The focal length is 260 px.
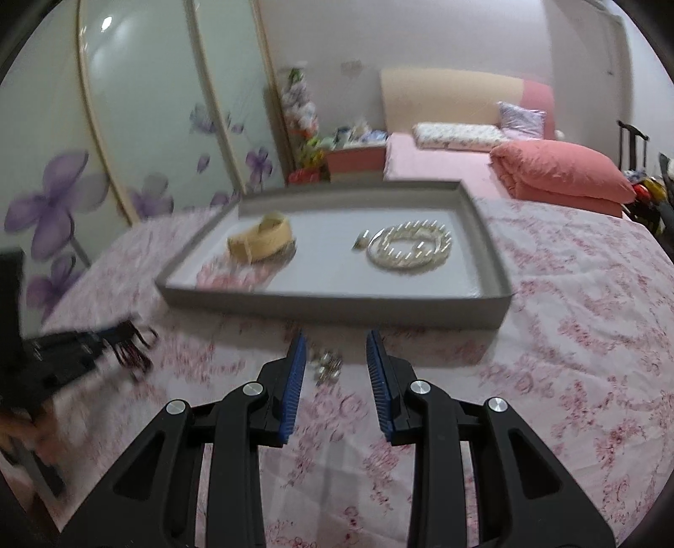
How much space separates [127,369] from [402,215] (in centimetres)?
36.3

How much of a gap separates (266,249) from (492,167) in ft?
4.759

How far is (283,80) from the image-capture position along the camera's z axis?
1.692m

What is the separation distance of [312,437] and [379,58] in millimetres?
2285

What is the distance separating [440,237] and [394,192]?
0.106 metres

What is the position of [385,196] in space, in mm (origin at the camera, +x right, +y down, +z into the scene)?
(64, -103, 329)

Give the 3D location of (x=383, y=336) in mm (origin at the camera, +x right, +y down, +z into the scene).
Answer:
(34, 46, 184)

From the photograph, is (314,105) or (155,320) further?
(314,105)

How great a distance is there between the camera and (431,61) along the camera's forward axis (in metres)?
1.420

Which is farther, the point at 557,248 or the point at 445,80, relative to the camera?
the point at 445,80

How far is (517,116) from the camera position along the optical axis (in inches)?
53.37

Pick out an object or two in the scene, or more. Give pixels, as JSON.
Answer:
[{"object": "salmon duvet", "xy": [560, 173]}]

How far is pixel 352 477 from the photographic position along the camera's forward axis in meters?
0.112

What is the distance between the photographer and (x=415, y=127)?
166.3cm

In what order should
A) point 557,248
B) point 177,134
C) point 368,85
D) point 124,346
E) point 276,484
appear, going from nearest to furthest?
point 276,484, point 124,346, point 557,248, point 177,134, point 368,85

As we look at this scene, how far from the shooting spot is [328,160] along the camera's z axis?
1.863m

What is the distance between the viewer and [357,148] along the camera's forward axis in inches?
68.61

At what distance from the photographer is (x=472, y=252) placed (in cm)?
23.3
